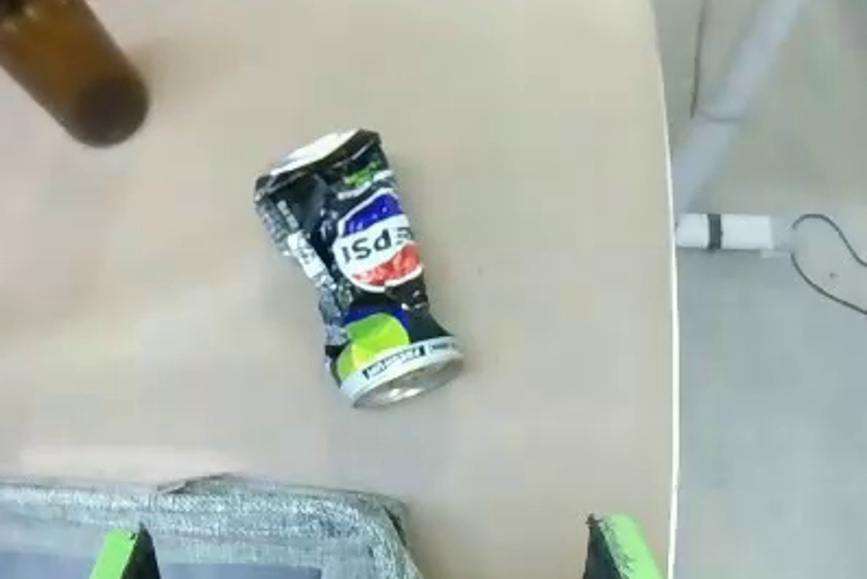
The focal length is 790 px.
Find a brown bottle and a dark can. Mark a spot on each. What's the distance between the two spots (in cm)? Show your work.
Brown bottle: at (40, 20), depth ≈ 32.9 cm
Dark can: at (363, 267), depth ≈ 35.0 cm
Difference in the image plane ≈ 19.0 cm
Depth difference = 35.0 - 32.9 = 2.1 cm
Straight-line distance = sqrt(difference in the image plane^2 + depth difference^2) = sqrt(19.0^2 + 2.1^2) = 19.1 cm
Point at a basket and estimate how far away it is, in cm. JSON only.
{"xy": [199, 501], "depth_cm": 29.5}
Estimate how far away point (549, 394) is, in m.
0.36
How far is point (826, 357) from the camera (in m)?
1.14
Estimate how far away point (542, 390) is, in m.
0.36
